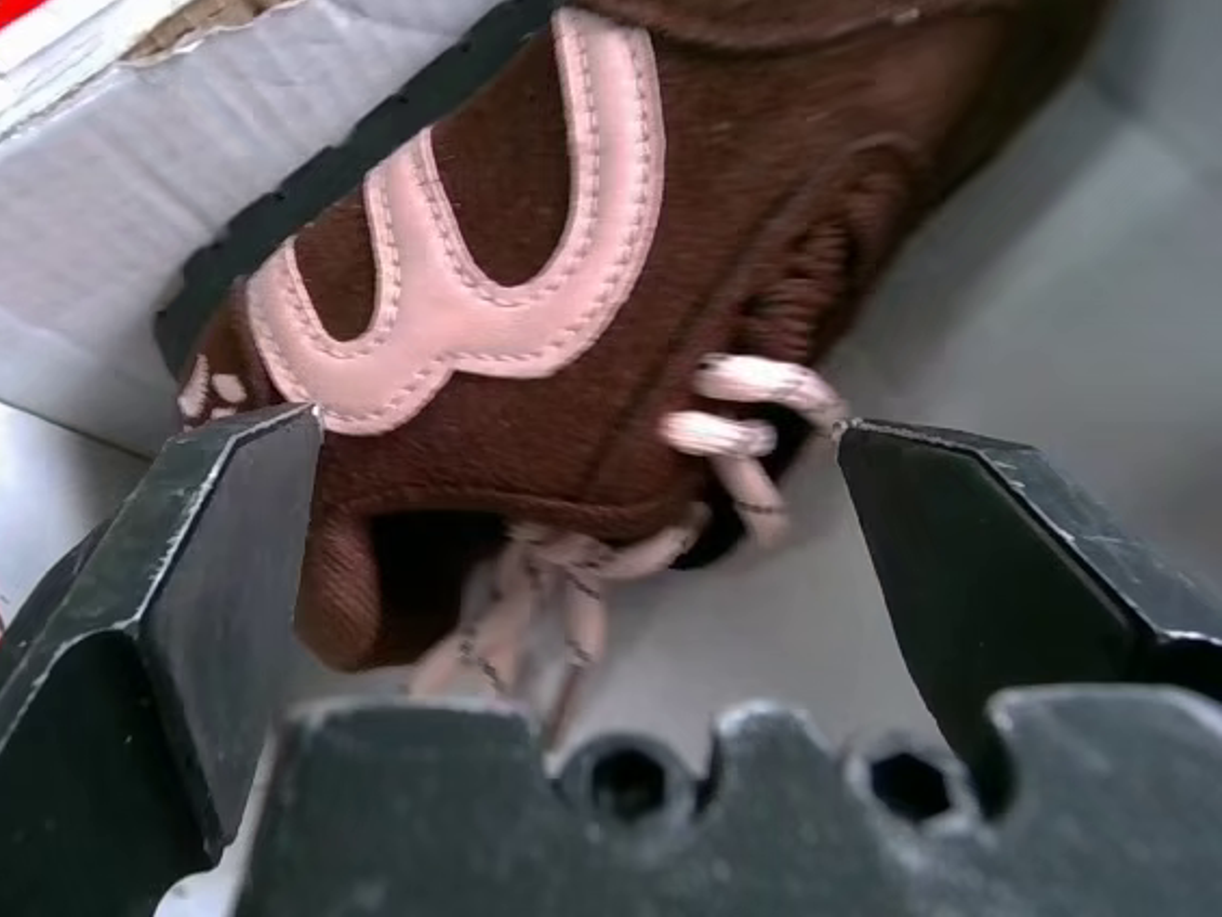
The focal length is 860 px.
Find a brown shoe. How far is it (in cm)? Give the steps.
Position in the image: (699, 165)
Edges: (523, 50), (836, 406)
Apparent size = √((836 − 523)² + (406 − 50)²) = 474 px
Physical size ≈ 6.9 cm
Depth = focal length × physical size / apparent size = 860 × 6.9 / 474 = 12.5 cm
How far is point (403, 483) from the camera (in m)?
0.13
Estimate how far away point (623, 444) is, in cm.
11.8
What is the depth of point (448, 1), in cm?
12.8
